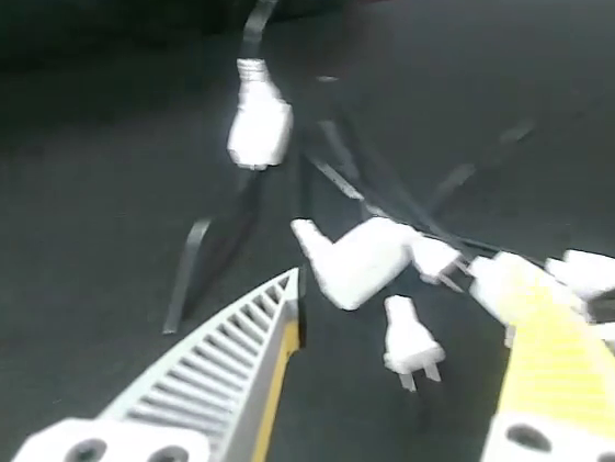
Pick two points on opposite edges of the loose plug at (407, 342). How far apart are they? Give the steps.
Physical span ≈ 2.6 cm
Endpoints: (384, 358), (428, 329)
Span in pixels = √((428 - 384)² + (358 - 329)²) = 53 px
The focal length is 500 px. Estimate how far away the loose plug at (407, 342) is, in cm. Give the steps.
Distance = focal length × physical span / span in pixels = 500 × 2.6 / 53 = 24.5 cm
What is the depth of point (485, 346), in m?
0.252
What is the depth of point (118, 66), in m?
0.406
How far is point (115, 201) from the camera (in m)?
0.322
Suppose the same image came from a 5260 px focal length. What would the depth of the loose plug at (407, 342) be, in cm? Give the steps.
Distance = focal length × physical span / span in pixels = 5260 × 2.6 / 53 = 258.0 cm
